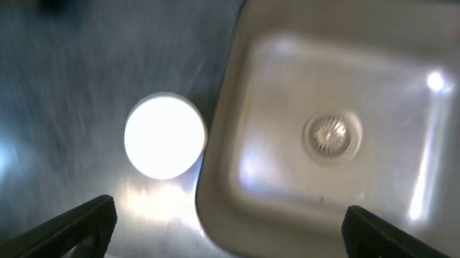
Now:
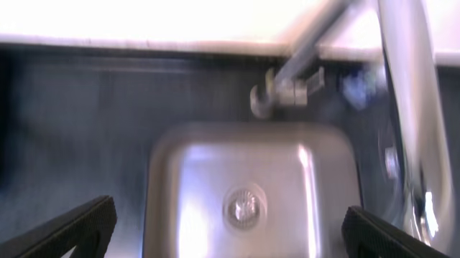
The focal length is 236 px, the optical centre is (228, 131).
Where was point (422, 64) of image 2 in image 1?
out of view
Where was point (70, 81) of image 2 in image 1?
out of view
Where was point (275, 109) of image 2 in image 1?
out of view
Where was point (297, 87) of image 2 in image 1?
out of view
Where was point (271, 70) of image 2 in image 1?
out of view
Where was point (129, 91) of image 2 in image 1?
out of view
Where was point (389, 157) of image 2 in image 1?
out of view
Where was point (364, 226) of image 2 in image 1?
on the gripper
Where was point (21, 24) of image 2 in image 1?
out of view
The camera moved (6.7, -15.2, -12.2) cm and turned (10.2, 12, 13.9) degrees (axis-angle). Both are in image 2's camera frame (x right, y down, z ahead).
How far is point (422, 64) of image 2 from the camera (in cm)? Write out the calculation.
Match in image 1: out of view, so can't triangulate
Depth by eye ≈ 19.1 cm
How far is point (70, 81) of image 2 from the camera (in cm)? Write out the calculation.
Match in image 1: out of view, so can't triangulate
Depth by eye ≈ 43.8 cm
